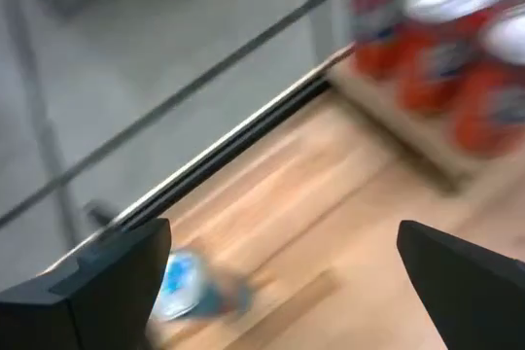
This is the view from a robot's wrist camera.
Report the distance the blue canned beverage near (202, 293) lies ahead of the fingertips along the gripper's heading. Measure in centimetres.
Answer: About 9.0 centimetres
Give me the in-plane correction for aiming the gripper at the blue canned beverage near (202, 293). Measure in centimetres.
Answer: Left by 5.0 centimetres and down by 10.2 centimetres
Where does the can near (509, 95) sit relative to the end effector, in its frame, along all three axes? Measure in centimetres.
Answer: Right by 16.5 centimetres, up by 3.5 centimetres and forward by 12.7 centimetres
